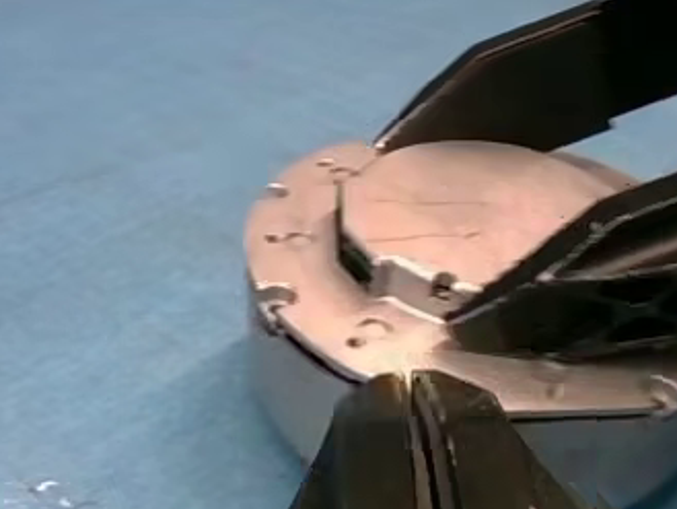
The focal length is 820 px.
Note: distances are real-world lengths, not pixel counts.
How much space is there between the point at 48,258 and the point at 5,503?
0.078 meters

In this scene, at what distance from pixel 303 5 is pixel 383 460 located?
327 millimetres

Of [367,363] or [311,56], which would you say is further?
[311,56]

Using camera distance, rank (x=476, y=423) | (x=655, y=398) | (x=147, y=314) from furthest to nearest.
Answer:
(x=147, y=314) → (x=655, y=398) → (x=476, y=423)

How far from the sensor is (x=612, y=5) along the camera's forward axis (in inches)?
6.30

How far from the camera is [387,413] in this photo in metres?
0.084

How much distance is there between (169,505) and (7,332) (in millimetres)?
64

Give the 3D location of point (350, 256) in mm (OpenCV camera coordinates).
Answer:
(2, 1, 142)

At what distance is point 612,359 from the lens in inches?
5.02

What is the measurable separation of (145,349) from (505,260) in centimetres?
8.7

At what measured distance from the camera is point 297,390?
137mm

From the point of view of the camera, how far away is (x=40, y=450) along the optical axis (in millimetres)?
155

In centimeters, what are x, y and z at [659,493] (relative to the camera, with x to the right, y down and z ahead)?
(6.1, 4.6, 15.2)

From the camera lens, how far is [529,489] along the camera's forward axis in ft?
0.237

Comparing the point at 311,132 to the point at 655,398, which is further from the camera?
the point at 311,132

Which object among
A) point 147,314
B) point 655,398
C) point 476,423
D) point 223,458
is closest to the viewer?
point 476,423

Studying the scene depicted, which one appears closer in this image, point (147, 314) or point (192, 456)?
point (192, 456)

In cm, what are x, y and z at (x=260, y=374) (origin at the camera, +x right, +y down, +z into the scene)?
(-1.4, 2.2, 14.6)

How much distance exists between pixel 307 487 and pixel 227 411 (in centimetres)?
9.0

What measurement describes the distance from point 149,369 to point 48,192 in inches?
3.31

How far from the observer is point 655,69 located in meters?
0.168

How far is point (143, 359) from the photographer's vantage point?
178 mm

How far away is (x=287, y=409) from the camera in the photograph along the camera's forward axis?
0.466 feet
